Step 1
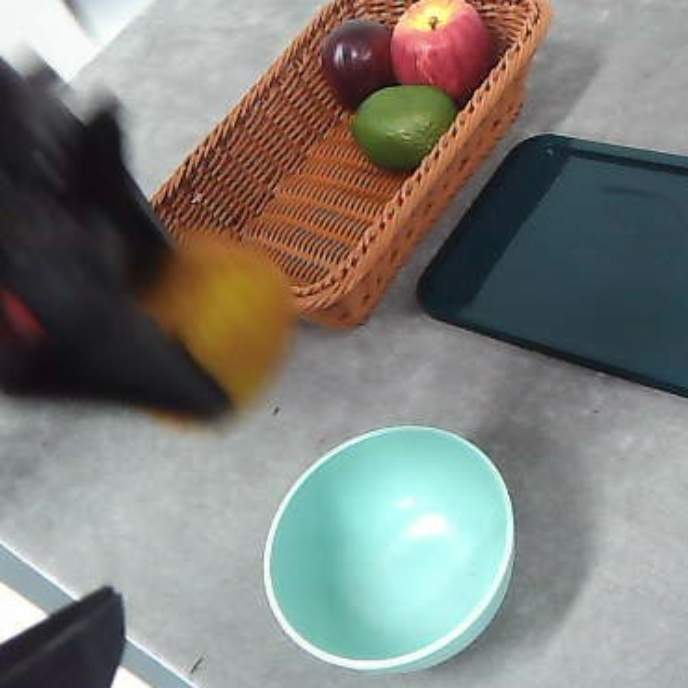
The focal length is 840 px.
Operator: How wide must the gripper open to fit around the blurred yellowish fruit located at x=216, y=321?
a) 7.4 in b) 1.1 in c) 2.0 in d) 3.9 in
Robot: c
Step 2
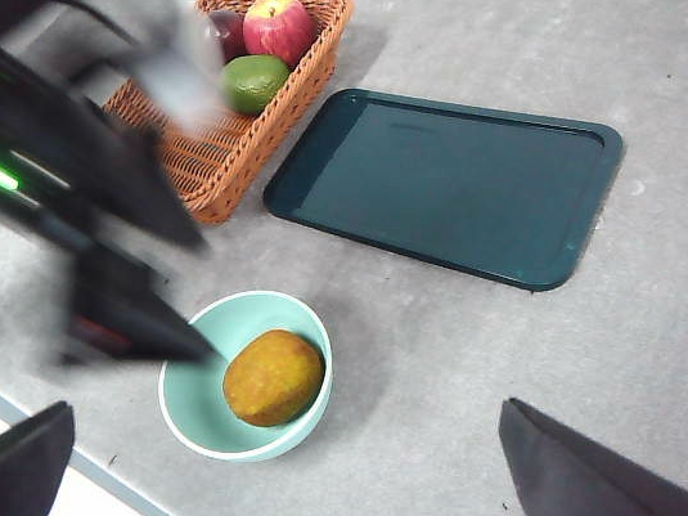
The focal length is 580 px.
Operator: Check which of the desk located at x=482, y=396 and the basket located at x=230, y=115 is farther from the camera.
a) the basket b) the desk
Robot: a
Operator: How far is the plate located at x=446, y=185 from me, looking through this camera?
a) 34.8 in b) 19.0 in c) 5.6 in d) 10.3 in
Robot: b
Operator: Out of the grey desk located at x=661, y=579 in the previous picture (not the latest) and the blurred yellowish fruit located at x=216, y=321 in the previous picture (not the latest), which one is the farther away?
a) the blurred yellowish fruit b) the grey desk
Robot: b
